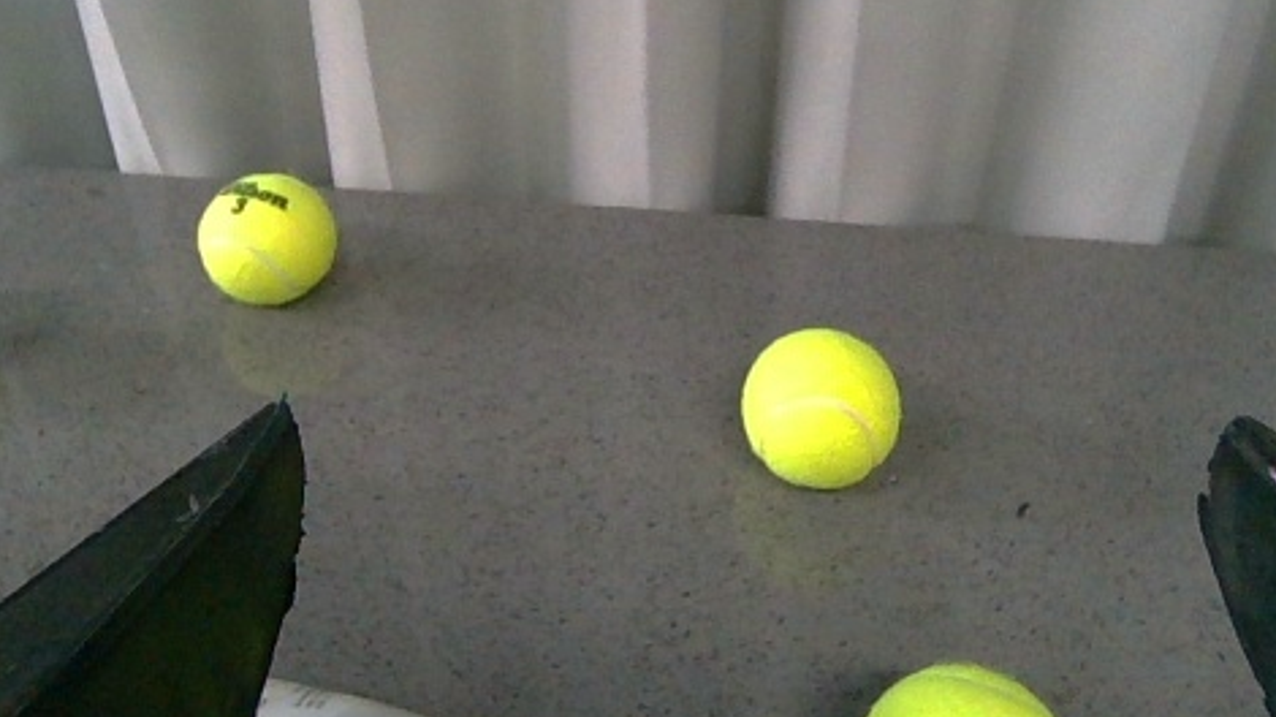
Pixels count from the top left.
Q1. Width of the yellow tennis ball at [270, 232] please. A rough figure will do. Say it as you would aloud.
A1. Three inches

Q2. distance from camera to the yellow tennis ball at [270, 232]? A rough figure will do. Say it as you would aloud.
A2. Twenty-two inches

